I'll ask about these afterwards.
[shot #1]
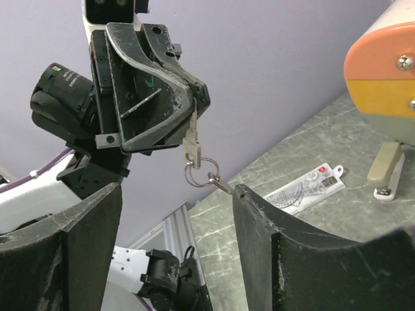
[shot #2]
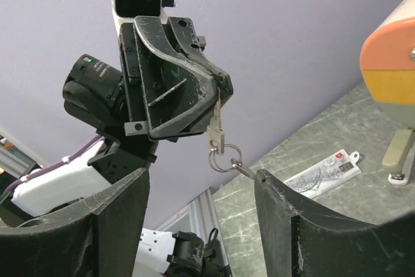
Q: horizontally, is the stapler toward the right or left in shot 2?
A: Right.
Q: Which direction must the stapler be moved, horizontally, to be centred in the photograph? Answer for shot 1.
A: Left.
